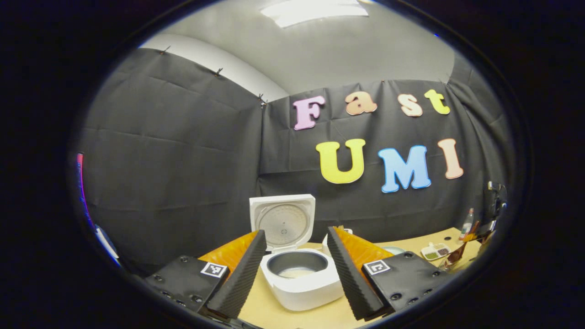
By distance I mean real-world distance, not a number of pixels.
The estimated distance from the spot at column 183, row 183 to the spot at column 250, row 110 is 1.01m.
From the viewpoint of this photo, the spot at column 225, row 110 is 1.02m away.
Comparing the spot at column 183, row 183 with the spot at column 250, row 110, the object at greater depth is the spot at column 250, row 110.
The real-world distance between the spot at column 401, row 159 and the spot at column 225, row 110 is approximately 1.38m.
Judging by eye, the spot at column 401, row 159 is 0.78m from the camera.
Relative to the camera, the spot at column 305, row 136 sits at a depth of 1.16m.
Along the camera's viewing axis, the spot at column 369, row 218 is 0.82m out.
